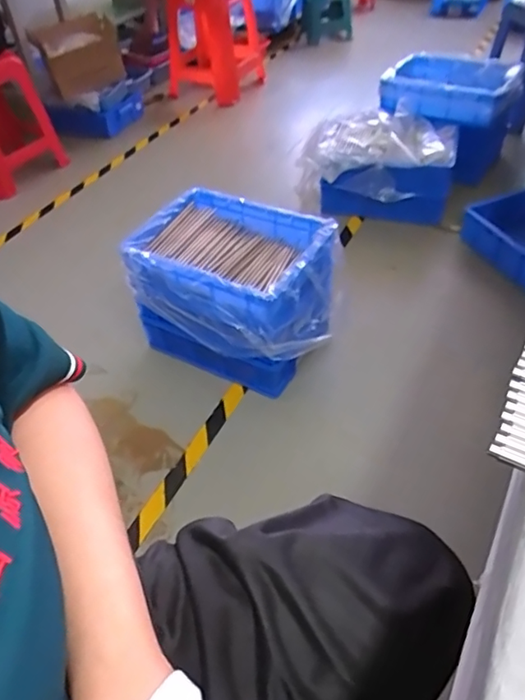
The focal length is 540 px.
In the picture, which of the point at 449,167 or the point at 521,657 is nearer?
the point at 521,657

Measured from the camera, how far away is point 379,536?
0.472 meters

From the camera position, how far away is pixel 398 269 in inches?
59.07

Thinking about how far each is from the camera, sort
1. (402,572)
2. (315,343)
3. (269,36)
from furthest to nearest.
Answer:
(269,36)
(315,343)
(402,572)

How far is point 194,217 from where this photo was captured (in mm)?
1294

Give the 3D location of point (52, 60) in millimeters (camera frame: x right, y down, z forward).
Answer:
(-719, -994, 1803)

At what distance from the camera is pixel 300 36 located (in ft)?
7.852

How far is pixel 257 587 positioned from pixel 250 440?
37.06 inches

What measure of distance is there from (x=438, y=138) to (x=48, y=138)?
131.9 centimetres

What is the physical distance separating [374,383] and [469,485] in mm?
318

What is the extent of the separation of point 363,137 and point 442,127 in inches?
9.46

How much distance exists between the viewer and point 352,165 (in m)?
1.554

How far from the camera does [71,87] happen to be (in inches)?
73.39

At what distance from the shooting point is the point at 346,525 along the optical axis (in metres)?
0.489

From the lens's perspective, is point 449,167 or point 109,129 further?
point 109,129

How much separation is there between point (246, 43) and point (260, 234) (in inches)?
53.54

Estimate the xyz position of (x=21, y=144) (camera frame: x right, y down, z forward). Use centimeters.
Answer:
(-83.0, -71.0, 182.7)

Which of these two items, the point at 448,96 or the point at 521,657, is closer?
the point at 521,657

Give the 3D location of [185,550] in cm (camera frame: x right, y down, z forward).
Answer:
(-6.3, 16.3, 45.3)

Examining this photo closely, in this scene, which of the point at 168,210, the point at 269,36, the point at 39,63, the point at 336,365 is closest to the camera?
the point at 168,210

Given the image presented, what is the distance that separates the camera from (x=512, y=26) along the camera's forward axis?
1687mm

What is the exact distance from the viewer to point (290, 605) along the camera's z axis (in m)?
0.423

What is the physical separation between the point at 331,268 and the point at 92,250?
1.213m
